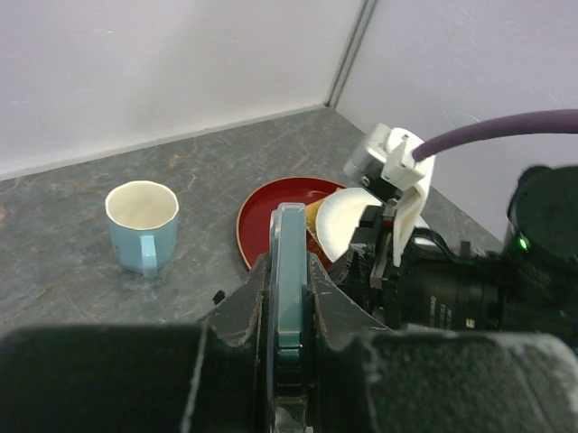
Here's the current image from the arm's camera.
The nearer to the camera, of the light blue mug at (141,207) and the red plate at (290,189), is the light blue mug.
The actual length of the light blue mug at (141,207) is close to 12 centimetres.
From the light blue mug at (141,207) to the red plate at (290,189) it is 30 centimetres.
